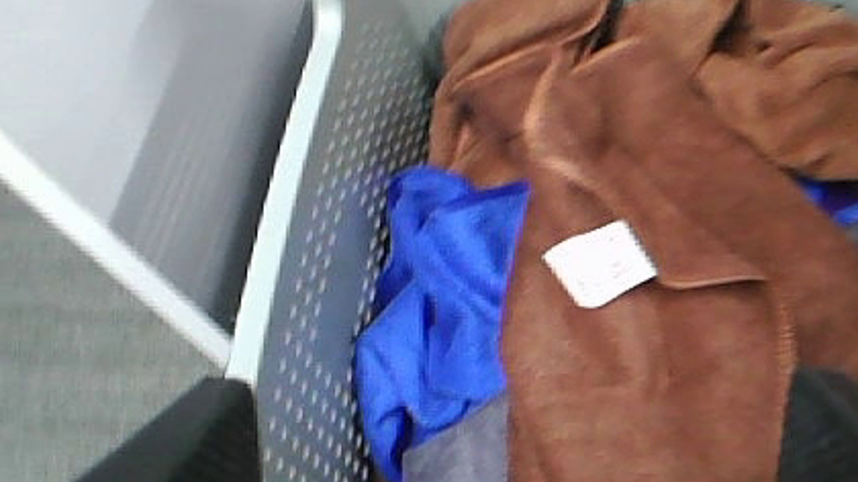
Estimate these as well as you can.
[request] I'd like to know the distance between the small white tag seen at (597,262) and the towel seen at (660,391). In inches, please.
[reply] 2.0 in
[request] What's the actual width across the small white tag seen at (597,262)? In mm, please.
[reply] 33 mm
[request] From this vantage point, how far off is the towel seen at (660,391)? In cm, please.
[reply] 35.7 cm
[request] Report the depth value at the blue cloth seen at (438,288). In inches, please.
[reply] 16.6 in
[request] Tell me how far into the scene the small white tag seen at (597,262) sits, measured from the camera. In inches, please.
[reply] 14.6 in
